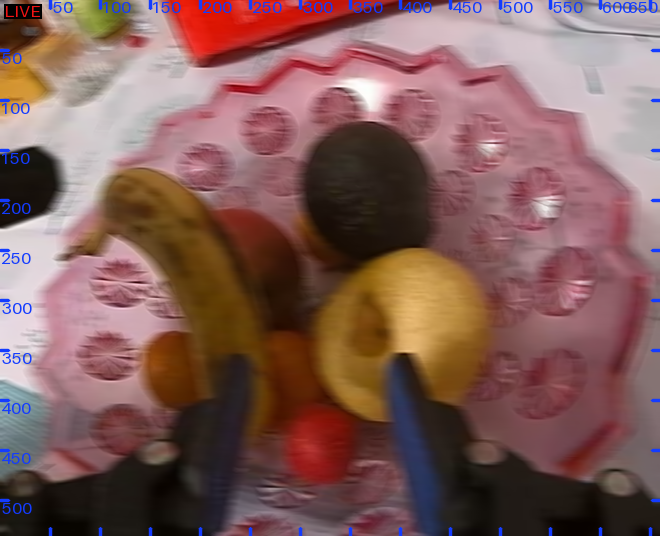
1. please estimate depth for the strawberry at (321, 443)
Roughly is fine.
16 cm.
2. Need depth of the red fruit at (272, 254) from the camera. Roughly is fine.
21 cm.
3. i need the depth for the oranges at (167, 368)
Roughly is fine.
19 cm.
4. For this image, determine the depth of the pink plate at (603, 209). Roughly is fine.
16 cm.
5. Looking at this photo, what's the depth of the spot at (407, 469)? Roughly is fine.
9 cm.
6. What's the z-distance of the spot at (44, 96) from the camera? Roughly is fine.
50 cm.
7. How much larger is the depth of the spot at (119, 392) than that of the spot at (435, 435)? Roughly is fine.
11 cm.
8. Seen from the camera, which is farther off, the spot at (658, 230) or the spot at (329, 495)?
The spot at (658, 230).
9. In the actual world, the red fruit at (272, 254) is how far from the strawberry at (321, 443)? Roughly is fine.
9 cm.
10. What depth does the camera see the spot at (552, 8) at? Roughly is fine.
32 cm.
